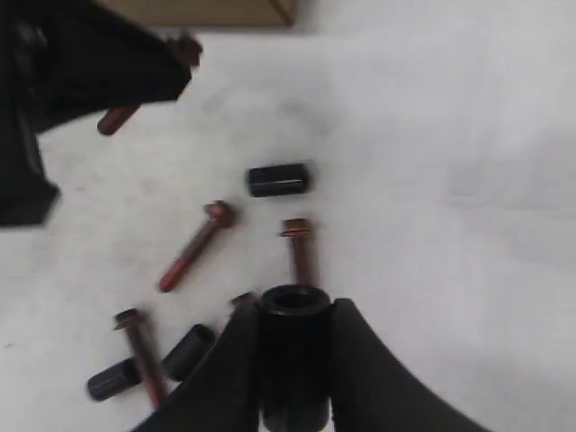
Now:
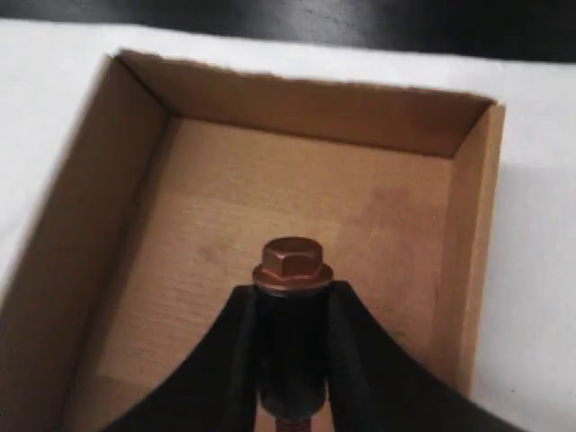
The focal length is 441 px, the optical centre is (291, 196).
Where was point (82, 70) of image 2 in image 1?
out of view
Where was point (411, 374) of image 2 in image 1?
on the gripper
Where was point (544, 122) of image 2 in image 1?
out of view
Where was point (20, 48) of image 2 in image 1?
out of view
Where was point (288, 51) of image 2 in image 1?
out of view
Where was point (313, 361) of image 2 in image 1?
moved
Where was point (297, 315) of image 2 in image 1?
moved
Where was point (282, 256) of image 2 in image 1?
moved
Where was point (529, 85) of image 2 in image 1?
out of view
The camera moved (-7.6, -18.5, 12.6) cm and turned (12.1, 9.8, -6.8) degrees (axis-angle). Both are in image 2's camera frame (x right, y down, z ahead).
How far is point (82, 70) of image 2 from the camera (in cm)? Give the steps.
Match in image 1: out of view, so can't triangulate
Depth ≈ 23.1 cm
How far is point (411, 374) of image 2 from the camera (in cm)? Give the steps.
Match in image 1: it moves with the camera, so can't triangulate
Depth ≈ 7.9 cm
